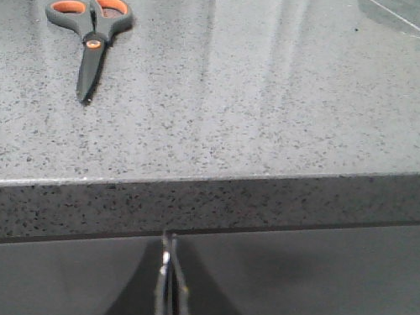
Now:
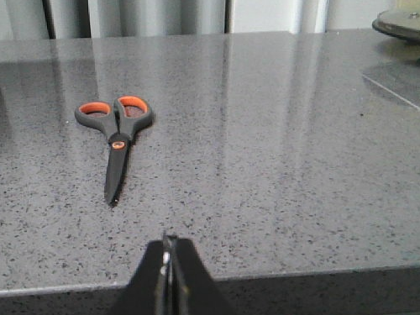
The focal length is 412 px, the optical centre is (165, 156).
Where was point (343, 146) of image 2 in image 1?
[335, 59]
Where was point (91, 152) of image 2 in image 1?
[62, 51]
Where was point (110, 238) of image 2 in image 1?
[81, 136]
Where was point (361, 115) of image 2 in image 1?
[356, 30]
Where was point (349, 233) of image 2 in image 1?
[337, 141]
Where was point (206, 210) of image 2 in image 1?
[187, 113]
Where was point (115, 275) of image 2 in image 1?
[85, 170]
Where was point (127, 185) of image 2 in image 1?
[102, 85]
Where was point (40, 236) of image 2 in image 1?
[3, 130]
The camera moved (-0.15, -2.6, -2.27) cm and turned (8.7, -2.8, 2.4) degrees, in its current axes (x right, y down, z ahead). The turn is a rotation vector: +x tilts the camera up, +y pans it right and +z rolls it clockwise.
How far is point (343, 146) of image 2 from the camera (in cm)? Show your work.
Match in image 1: (335, 59)
Lens distortion: small
With the camera's turn undone = (335, 59) rotated by (-8.7, 2.8, -2.4) degrees = (351, 115)
Shift in y = 115 - 146 = -31 px
Pixels from centre = 115 - 156 = -41 px
Depth = (focal length * move down - pixels from centre * move ahead) / shift = (412 * (-2.6) - (-41) * (-2.27)) / (-31) = (-1071.2 - 93.07) / (-31) = -1164.27 / (-31) = 37.6 cm
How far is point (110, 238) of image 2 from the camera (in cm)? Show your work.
Match in image 1: (81, 136)
Lens distortion: small
With the camera's turn undone = (81, 136) rotated by (-8.7, 2.8, -2.4) degrees = (102, 202)
Shift in y = 202 - 238 = -36 px
Pixels from centre = 202 - 156 = 46 px
Depth = (focal length * move down - pixels from centre * move ahead) / shift = (412 * (-2.6) - 46 * (-2.27)) / (-36) = (-1071.2 - (-104.42)) / (-36) = -966.78 / (-36) = 26.9 cm
